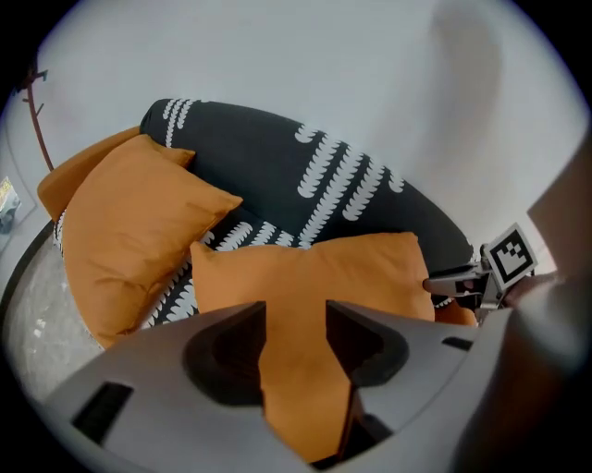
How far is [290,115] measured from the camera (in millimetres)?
313

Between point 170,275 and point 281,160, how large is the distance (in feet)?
1.241

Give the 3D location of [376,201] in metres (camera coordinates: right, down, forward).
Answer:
(0.206, -0.090, 0.321)

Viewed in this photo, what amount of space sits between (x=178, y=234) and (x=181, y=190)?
0.077 metres

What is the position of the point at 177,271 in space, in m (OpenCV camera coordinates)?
(-0.264, 0.076, 0.249)

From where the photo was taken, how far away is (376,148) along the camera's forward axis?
0.299 meters

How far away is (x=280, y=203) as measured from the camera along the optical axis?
38.7 cm

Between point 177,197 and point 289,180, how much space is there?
0.259 m

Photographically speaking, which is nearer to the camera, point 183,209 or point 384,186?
point 183,209

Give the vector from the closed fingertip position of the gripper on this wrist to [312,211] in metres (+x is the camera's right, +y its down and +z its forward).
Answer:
(0.035, -0.124, 0.263)

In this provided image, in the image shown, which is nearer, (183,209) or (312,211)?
(183,209)

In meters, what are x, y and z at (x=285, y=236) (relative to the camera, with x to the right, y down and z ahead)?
(-0.033, 0.000, 0.425)

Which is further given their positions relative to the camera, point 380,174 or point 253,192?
point 253,192

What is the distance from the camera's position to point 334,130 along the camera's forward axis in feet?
1.012

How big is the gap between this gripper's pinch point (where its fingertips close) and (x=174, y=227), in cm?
23.7

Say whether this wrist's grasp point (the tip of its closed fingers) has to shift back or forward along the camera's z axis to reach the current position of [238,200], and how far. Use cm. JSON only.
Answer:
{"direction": "forward", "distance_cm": 13.9}

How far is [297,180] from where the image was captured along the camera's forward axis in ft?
1.136

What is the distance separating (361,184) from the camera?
314 millimetres

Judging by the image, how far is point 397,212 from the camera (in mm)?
319

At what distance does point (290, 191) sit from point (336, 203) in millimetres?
124

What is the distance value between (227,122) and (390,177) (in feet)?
1.591

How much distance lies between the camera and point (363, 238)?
0.294 meters

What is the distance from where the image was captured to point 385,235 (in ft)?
1.051

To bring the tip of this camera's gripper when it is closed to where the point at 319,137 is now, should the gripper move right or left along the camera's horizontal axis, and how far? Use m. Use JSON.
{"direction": "right", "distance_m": 0.050}

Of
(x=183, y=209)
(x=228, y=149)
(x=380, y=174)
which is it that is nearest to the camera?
(x=183, y=209)

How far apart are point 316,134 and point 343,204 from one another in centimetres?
19.4

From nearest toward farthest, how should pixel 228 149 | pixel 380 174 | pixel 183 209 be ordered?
pixel 183 209, pixel 380 174, pixel 228 149
